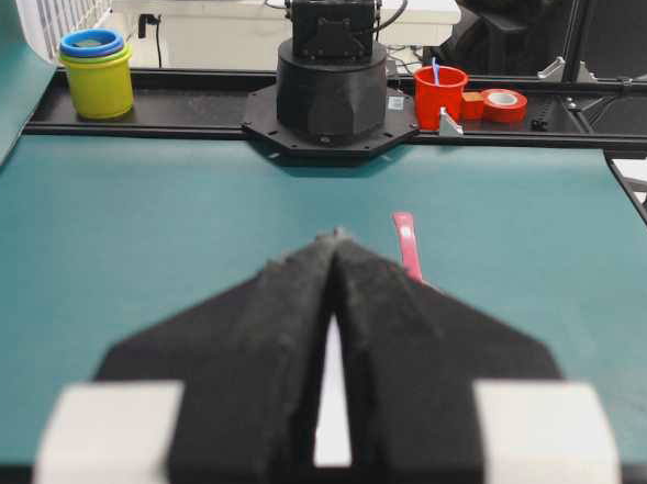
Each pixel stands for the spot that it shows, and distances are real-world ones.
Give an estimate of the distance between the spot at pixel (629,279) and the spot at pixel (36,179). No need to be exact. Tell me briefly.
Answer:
Somewhere around 56 cm.
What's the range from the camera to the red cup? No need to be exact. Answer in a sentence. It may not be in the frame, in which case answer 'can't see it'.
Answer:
That's 81 cm.
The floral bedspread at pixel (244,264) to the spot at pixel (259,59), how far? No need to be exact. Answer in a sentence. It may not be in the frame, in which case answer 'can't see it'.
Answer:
can't see it
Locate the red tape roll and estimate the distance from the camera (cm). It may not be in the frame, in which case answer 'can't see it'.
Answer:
(504,104), 84 cm
